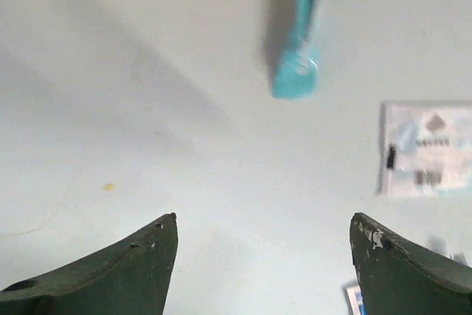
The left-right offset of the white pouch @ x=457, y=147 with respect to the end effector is 126 millimeters right.
